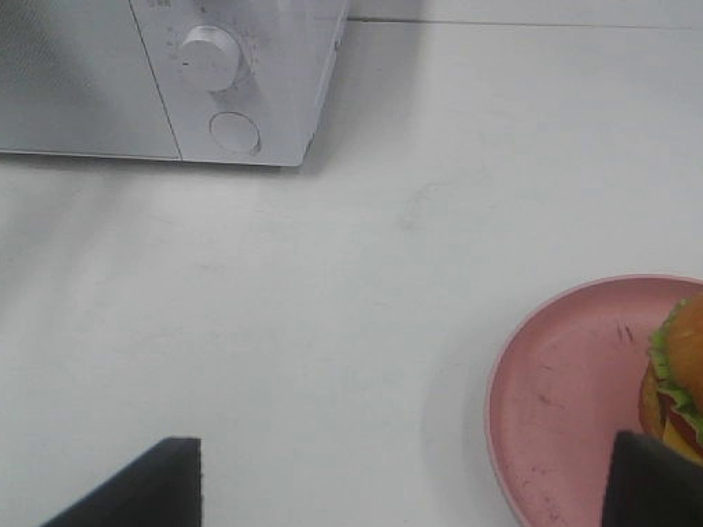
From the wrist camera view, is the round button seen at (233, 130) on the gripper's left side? Yes.
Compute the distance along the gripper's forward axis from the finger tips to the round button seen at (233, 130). 16.2 inches.
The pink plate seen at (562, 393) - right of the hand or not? Yes.
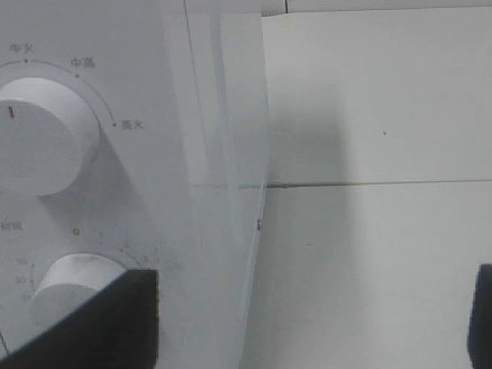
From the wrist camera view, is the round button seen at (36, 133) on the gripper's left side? Yes.
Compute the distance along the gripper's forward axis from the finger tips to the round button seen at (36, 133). 2.9 inches.
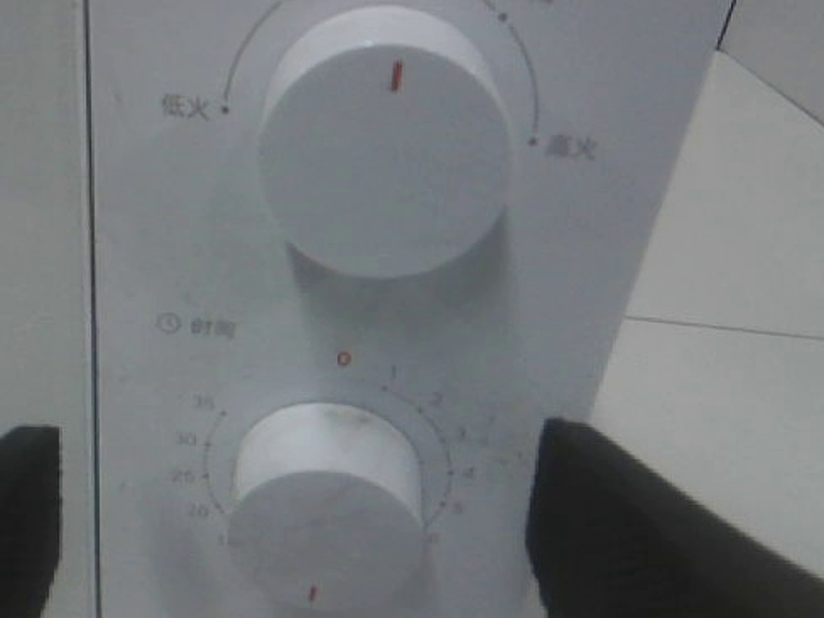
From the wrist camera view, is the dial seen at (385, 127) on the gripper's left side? No.
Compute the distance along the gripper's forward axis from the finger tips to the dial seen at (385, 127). 0.5 inches.
